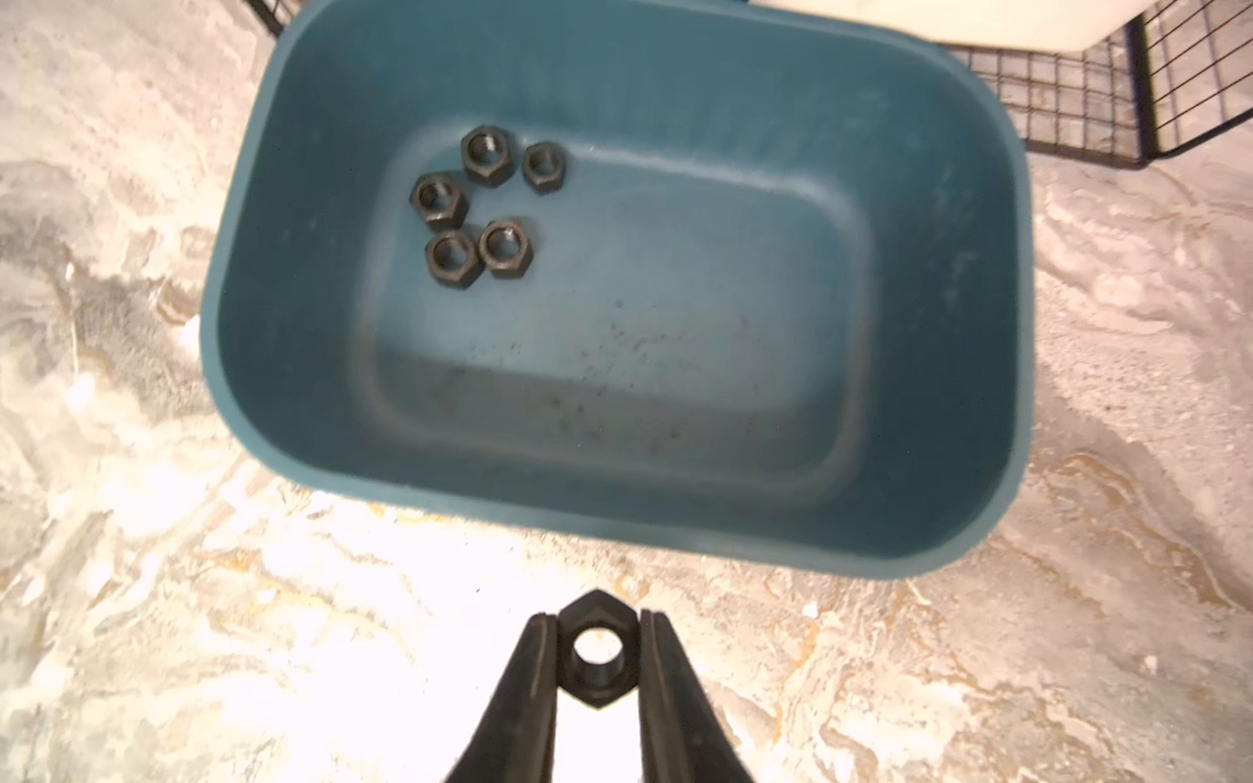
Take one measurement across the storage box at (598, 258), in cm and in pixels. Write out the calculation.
Real size ~ 25.1 cm
Opposite edges: (228, 202), (1032, 325)
Apparent size = sqrt((1032 - 228)**2 + (325 - 202)**2) = 813 px
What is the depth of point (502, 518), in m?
0.122
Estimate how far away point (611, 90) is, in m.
0.185
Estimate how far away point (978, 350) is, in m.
0.151
